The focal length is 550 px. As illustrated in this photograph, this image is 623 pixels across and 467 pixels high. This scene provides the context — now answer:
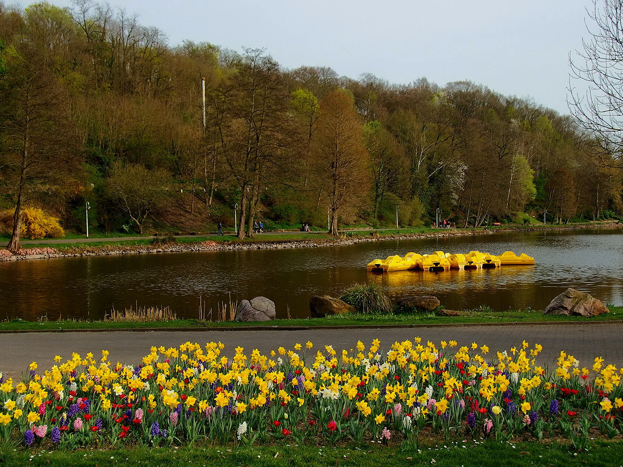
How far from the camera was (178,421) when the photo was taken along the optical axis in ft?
21.2

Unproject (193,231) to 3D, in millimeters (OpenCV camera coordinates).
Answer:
(-12276, -244, 57338)

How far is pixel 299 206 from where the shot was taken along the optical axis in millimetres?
68813

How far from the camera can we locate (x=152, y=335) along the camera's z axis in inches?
533

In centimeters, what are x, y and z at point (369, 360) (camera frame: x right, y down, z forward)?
(89, 194, 826)

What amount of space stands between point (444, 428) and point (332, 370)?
84.1 inches

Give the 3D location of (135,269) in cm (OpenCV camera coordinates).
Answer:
(-1057, 214, 3310)

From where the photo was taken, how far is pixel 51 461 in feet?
18.4

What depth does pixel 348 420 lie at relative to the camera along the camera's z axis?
666 centimetres

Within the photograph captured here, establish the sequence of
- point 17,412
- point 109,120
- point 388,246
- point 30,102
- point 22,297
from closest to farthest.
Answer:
point 17,412 → point 22,297 → point 30,102 → point 388,246 → point 109,120

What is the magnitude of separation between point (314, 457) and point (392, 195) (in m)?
74.9

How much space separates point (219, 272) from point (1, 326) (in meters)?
17.0

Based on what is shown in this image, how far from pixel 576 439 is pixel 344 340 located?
6809 millimetres

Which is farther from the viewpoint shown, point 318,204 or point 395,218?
point 395,218

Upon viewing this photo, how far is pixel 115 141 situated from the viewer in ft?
206

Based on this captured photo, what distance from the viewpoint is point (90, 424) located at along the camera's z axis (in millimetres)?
6271

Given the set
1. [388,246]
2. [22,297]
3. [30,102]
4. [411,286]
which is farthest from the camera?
[388,246]

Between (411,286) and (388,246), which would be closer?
(411,286)

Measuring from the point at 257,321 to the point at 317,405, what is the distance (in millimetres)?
8902

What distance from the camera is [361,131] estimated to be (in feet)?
228

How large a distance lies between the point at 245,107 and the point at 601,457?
164 ft

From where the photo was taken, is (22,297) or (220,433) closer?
(220,433)

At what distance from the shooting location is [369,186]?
66276 mm
